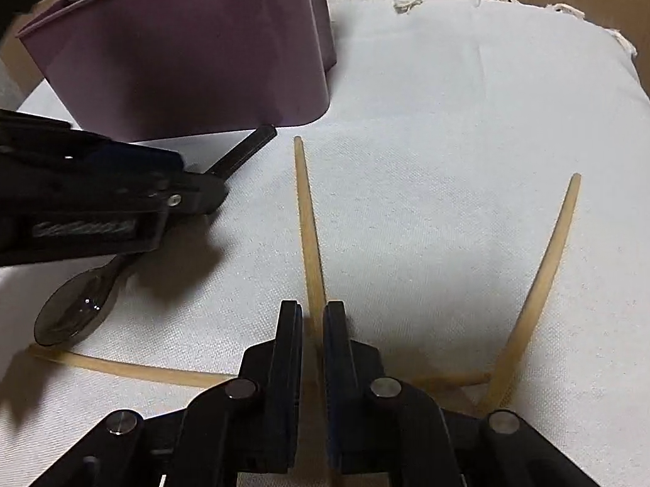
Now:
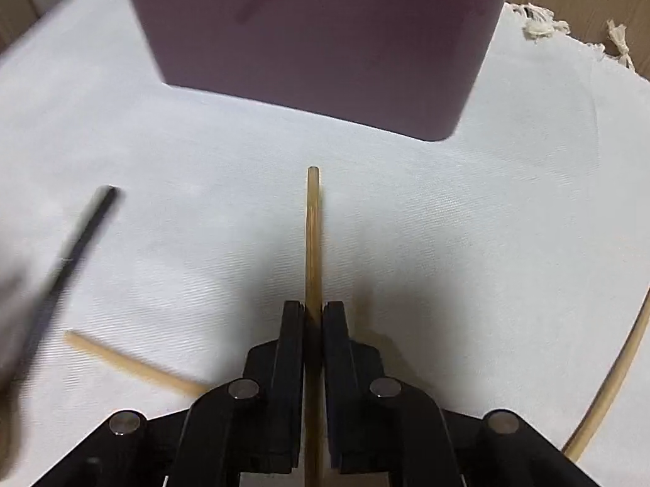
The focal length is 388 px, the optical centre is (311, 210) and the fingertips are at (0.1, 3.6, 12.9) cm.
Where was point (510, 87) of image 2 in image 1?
[388, 58]
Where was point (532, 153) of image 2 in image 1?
[409, 106]
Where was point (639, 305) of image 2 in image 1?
[560, 202]
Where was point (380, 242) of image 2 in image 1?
[288, 221]
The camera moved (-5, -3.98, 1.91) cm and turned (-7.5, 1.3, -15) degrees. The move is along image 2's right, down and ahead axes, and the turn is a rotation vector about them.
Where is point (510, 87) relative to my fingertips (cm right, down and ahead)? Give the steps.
Match in image 1: (388, 58)
Lens distortion: too large to triangulate
Depth ≈ 20.8 cm
Right of the camera ≈ 12.2 cm
Down from the camera ≈ -7.6 cm
From the fingertips = (right, down, depth) − fingertips = (12.2, -7.6, 20.8) − (0.1, 3.6, 12.9) = (12.1, -11.2, 7.9) cm
Would the fingertips close on that exact spot? no
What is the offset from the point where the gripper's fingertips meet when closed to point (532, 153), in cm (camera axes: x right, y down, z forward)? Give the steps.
Match in image 1: (409, 106)
Lens distortion: too large to triangulate
Depth ≈ 18.4 cm
Right of the camera ≈ 11.9 cm
Down from the camera ≈ -3.1 cm
From the fingertips = (right, down, depth) − fingertips = (11.9, -3.1, 18.4) − (0.1, 3.6, 12.9) = (11.8, -6.7, 5.5) cm
Would the fingertips close on that exact spot? no
